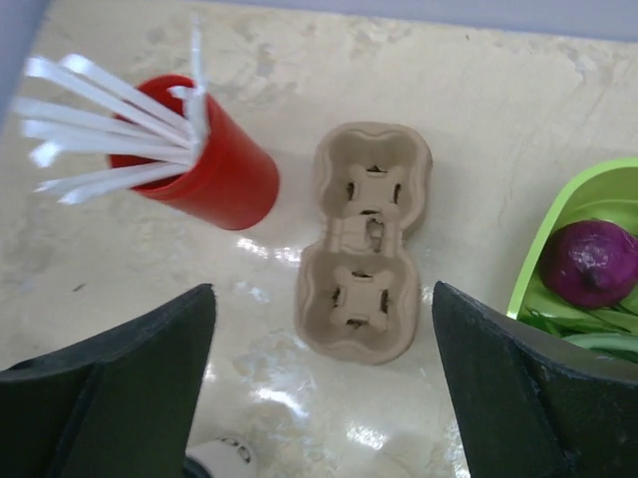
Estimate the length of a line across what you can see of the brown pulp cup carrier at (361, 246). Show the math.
True span ≈ 21.3 cm
Endpoints: (352, 360), (372, 122)
Span in the image = √((372 − 352)² + (360 − 122)²) = 239 px
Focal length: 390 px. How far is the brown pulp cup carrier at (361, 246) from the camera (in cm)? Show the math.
Distance from the camera = focal length × true span / span in the image = 390 × 21.3 / 239 = 34.8 cm
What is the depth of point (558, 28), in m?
0.41
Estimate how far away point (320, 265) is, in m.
0.35
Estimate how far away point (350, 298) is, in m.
0.38
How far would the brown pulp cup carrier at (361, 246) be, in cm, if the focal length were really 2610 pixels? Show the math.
Distance from the camera = focal length × true span / span in the image = 2610 × 21.3 / 239 = 232.6 cm
